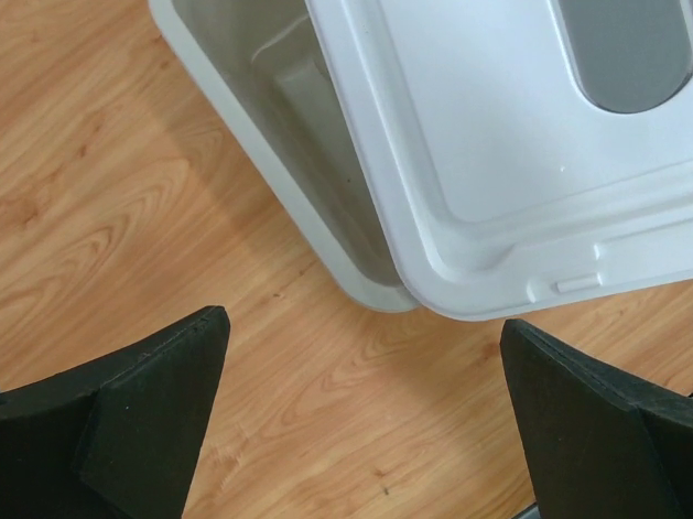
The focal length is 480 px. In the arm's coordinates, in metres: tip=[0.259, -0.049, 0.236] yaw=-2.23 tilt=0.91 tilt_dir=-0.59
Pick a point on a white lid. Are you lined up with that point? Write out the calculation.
White lid: pixel (559, 202)
Where the gripper would land if lowered straight down: (376, 307)
Offset right in the picture: about 0.067 m
Offset up in the picture: about 0.042 m
Picture right, in the arm's axes = (cos(yaw), sin(yaw)) = (cos(-2.23), sin(-2.23)) = (-0.612, -0.790)
Picture up, in the arm's axes = (-sin(yaw), cos(yaw)) = (0.790, -0.612)
Move = offset right * picture right + offset up * picture up = 0.067 * (-0.612, -0.790) + 0.042 * (0.790, -0.612) = (-0.008, -0.079) m
Goal = tip + move = (0.259, -0.049) + (-0.008, -0.079) = (0.251, -0.128) m
Distance to move = sqrt((-0.008)^2 + (-0.079)^2) = 0.079 m
Lined up (within 0.02 m)? 0.079 >= 0.02, so no
